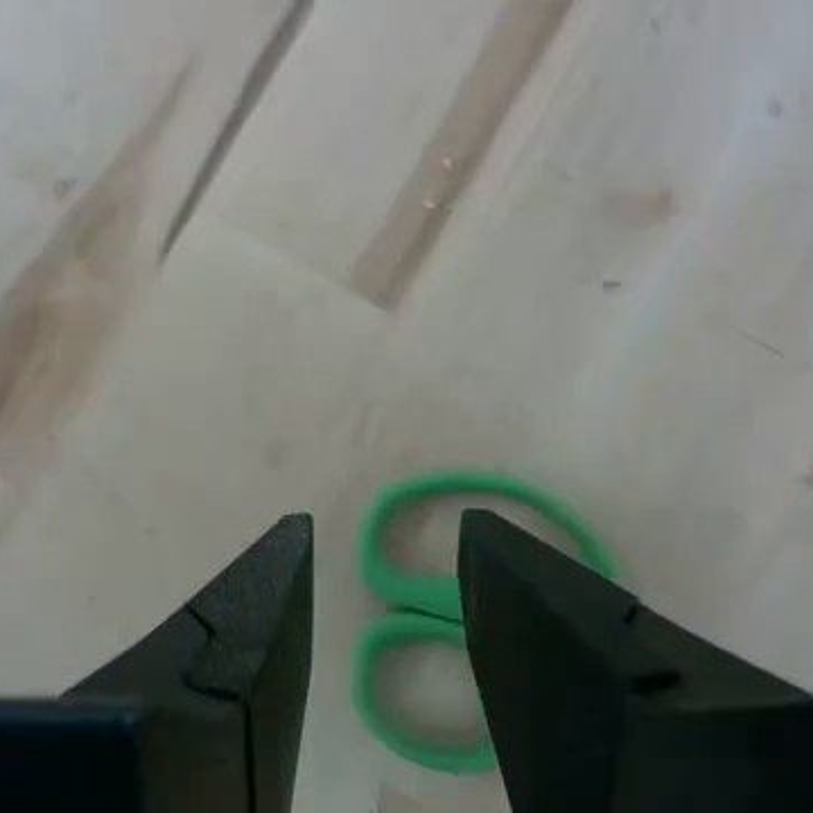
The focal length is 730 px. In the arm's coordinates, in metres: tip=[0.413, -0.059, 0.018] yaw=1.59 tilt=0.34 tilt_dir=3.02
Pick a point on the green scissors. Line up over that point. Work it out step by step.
Green scissors: at (421, 619)
Spot straight below the gripper: (366, 513)
Error right in the image ≈ 0.011 m
Error up in the image ≈ -0.021 m
Image right, in the arm's axes = (cos(yaw), sin(yaw)) = (cos(1.59), sin(1.59)) = (-0.019, 1.000)
Image up, in the arm's axes = (-sin(yaw), cos(yaw)) = (-1.000, -0.019)
Move = error right × image right + error up × image up = 0.011 × (-0.019, 1.000) + (-0.021) × (-1.000, -0.019) = (0.021, 0.011) m
Target = tip + move = (0.413, -0.059) + (0.021, 0.011) = (0.434, -0.048) m
Distance to move = √(0.021² + 0.011²) = 0.024 m
Lined up before moving (within 0.02 m)? 0.024 ≥ 0.02, so no
